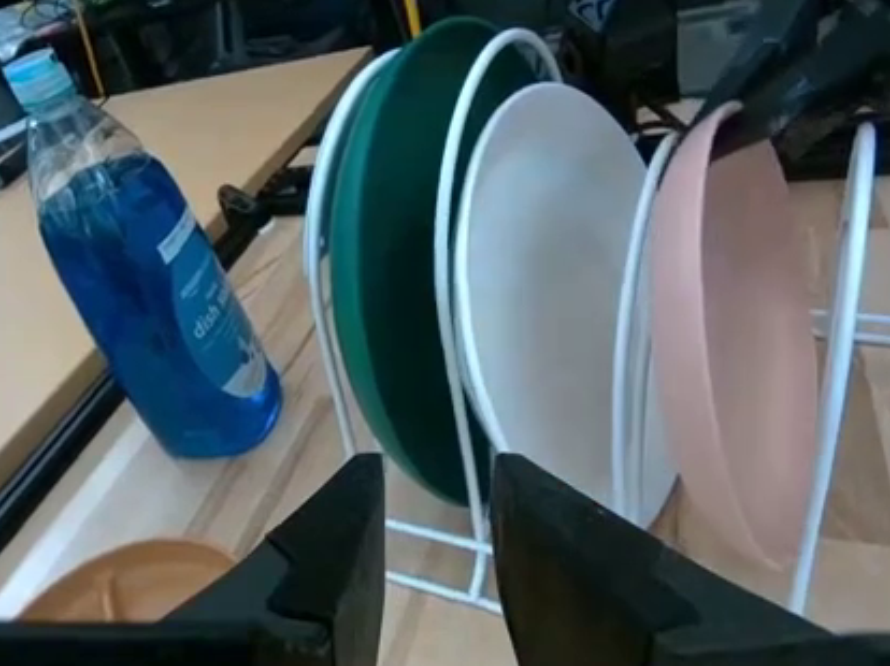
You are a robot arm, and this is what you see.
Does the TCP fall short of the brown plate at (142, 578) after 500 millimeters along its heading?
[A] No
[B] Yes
[A] No
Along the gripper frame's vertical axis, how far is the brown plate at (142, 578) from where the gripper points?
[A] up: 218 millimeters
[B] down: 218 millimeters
[B] down: 218 millimeters
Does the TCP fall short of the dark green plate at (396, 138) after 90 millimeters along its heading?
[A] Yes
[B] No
[A] Yes
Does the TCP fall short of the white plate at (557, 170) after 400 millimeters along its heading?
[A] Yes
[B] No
[B] No
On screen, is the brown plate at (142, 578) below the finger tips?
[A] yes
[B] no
[A] yes
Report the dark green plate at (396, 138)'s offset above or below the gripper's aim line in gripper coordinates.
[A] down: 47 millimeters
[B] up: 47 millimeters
[B] up: 47 millimeters
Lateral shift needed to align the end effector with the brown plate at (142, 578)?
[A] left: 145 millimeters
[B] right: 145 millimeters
[A] left: 145 millimeters
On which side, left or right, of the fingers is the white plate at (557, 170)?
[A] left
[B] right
[B] right
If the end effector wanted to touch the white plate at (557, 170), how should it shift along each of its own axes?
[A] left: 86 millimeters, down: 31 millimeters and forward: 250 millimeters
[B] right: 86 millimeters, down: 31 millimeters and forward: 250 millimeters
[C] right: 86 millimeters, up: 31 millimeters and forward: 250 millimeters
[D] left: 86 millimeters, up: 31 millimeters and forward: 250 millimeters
[C] right: 86 millimeters, up: 31 millimeters and forward: 250 millimeters
